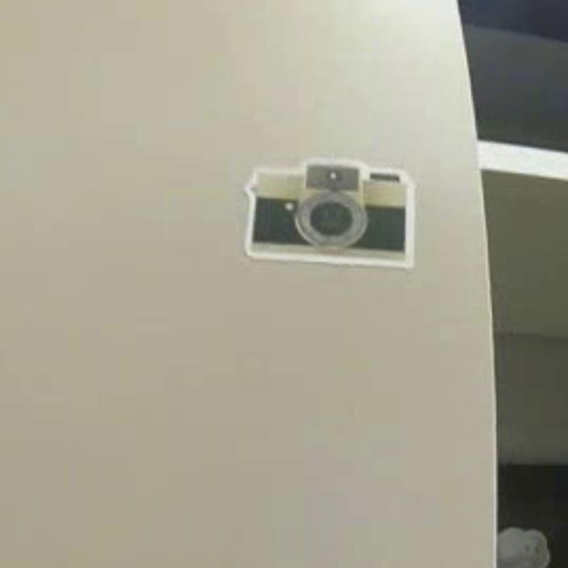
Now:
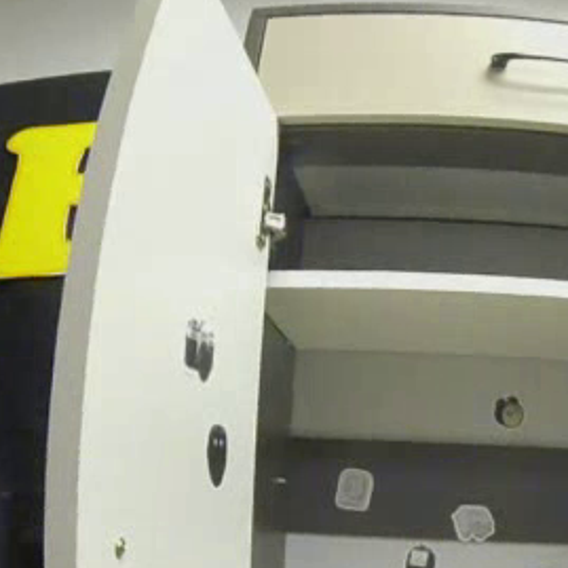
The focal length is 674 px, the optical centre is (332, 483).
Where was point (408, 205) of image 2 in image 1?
hidden
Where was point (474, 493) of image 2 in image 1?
hidden
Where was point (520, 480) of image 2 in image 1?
hidden
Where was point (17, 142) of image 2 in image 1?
out of view
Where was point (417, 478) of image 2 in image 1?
hidden
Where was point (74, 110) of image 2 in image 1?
out of view
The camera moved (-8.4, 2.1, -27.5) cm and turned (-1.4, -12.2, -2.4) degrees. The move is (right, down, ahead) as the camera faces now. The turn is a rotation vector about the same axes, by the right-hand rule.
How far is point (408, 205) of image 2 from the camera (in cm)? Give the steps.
In image 1: hidden, so can't triangulate
Estimated depth ~ 70.6 cm
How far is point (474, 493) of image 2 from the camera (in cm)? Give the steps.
In image 1: hidden, so can't triangulate
Estimated depth ~ 76.4 cm
